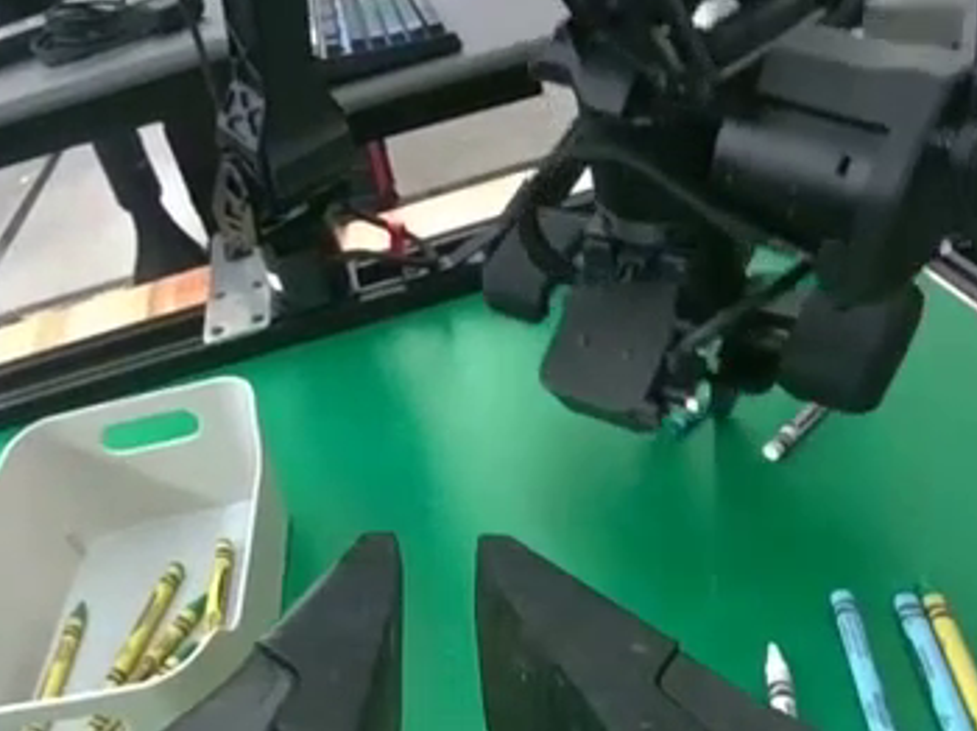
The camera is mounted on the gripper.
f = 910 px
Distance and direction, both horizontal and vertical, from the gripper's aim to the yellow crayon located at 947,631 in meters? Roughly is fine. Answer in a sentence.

Translate 0.21 metres to the right and 0.13 metres down.

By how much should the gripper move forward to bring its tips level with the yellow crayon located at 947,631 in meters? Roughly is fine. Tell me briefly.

0.19 metres along the approach axis.

